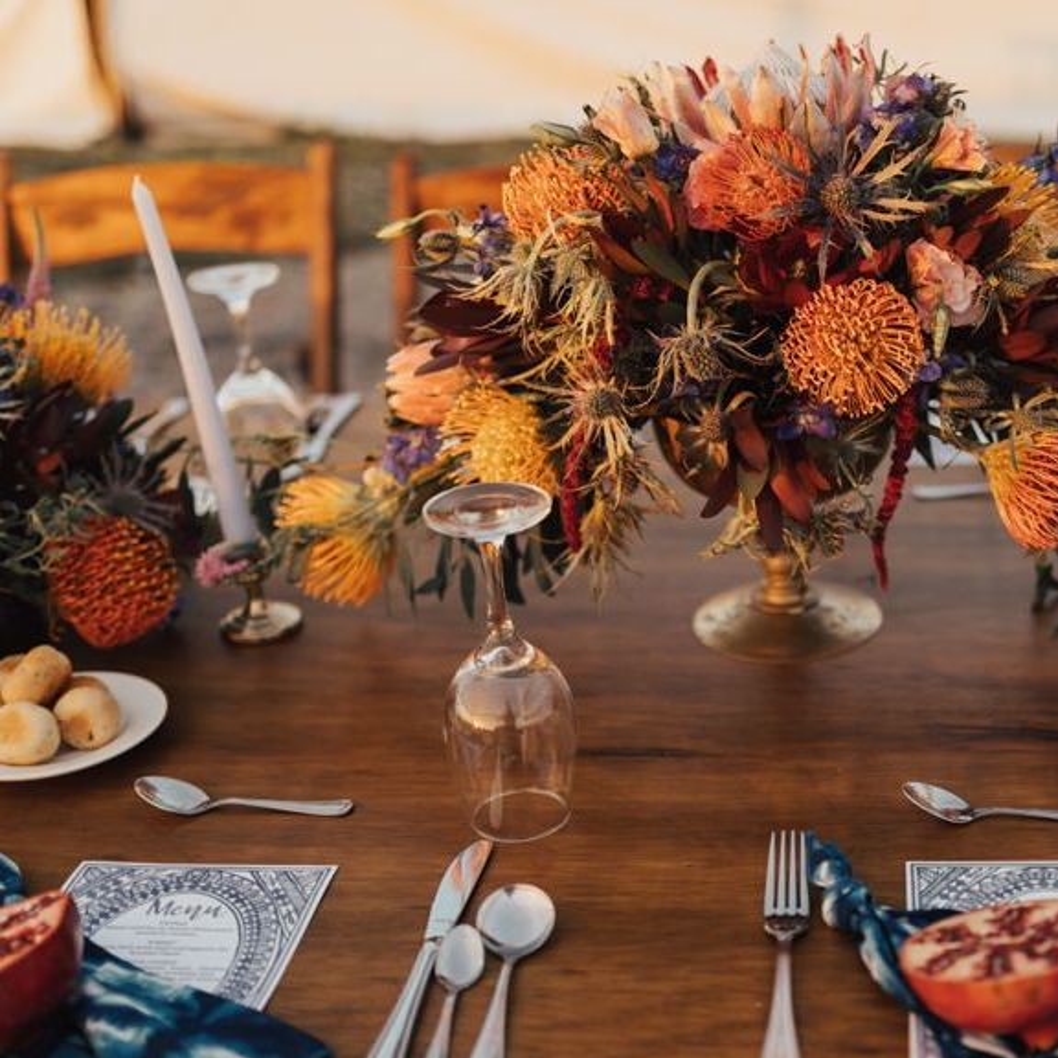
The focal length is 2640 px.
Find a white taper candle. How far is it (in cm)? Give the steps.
Pixel: (197, 377)
Edges: (138, 179), (241, 542)
Span in pixels = √((241 − 138)² + (542 − 179)²) = 377 px
Real span ≈ 26.4 cm
Distance from the camera = focal length × real span / span in pixels = 2640 × 26.4 / 377 = 184.9 cm
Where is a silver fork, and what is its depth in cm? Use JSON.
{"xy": [783, 934], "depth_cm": 149.9}
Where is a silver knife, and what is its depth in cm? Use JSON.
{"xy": [421, 970], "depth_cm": 148.5}
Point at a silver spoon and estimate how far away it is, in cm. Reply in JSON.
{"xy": [970, 814], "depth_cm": 161.3}
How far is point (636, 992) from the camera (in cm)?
147.0
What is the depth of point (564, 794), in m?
1.654
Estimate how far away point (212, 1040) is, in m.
1.442
